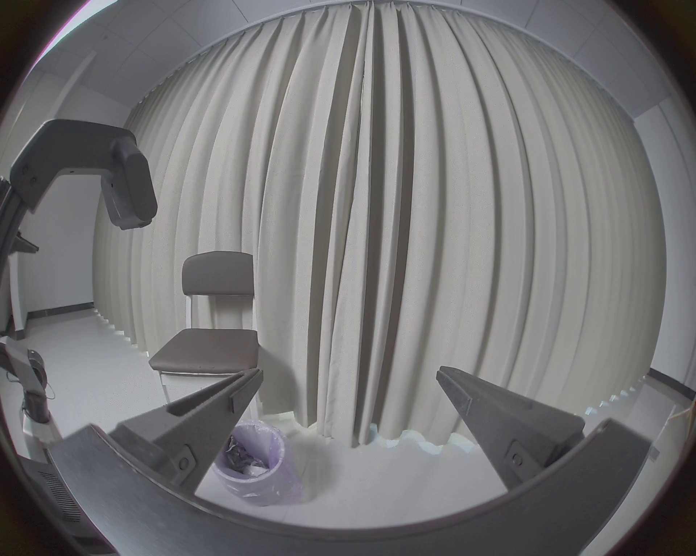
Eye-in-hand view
Q: What is the depth value of point (x=468, y=282)?
Options: 88 centimeters | 57 centimeters
A: 57 centimeters
Q: Report the depth value at point (x=315, y=202).
Options: 14 centimeters | 30 centimeters | 64 centimeters
A: 64 centimeters
Q: Please tell me the depth of point (x=353, y=143) as seen from the camera.
Options: 59 centimeters | 31 centimeters
A: 59 centimeters
